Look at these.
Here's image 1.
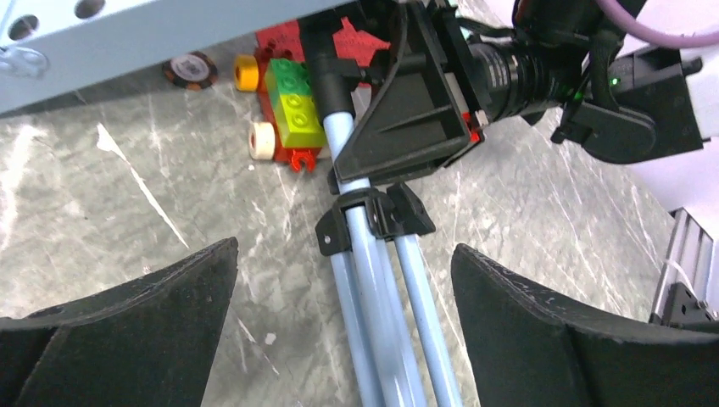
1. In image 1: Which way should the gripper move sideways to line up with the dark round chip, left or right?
left
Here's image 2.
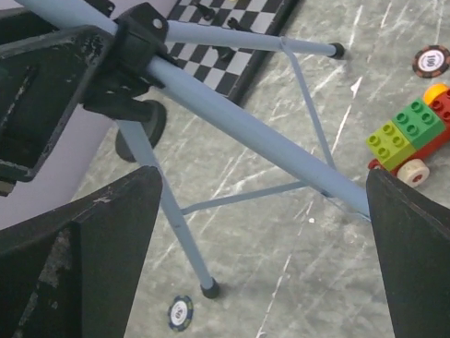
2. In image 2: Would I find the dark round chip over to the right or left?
right
